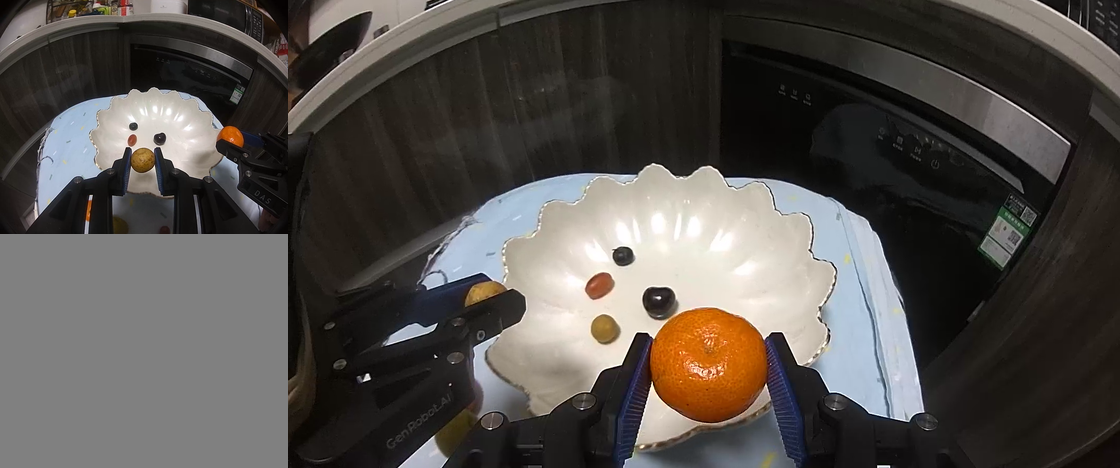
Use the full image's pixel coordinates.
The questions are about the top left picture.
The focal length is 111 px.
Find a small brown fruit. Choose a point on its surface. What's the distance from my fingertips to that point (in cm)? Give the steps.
Where the fingertips would meet: pixel (141, 152), depth ≈ 13.1 cm
Small brown fruit: pixel (142, 160), depth ≈ 10.0 cm
Ahead = object depth - fingertip depth = 10.0 - 13.1 = -3.1 cm
Right of the fingertips ≈ 0.1 cm
Down from the fingertips ≈ 0.0 cm
Straight-line distance = √(ahead² + right² + down²) = √((-3.1)² + 0.1² + 0.0²) = 3.1 cm
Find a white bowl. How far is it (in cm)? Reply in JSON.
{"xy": [188, 126], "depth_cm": 28.5}
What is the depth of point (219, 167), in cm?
20.7
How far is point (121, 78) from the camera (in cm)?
63.0
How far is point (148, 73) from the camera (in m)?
0.54
